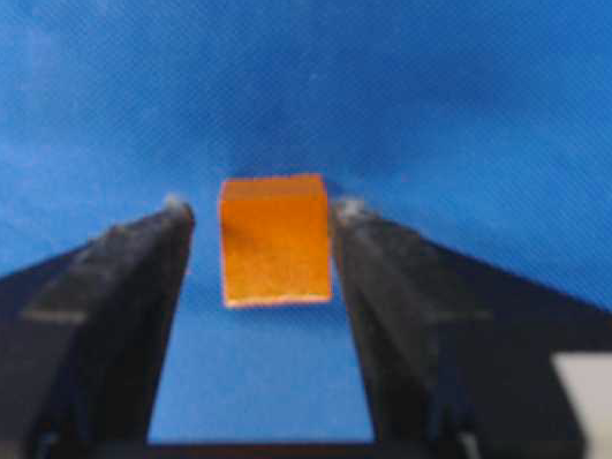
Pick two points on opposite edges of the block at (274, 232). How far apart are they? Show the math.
True size ≈ 3.3 cm
Edges: (272, 177), (278, 306)
Size in pixels = √((278 − 272)² + (306 − 177)²) = 129 px
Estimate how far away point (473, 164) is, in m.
0.193
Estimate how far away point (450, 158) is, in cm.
19.3
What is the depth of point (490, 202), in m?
0.195
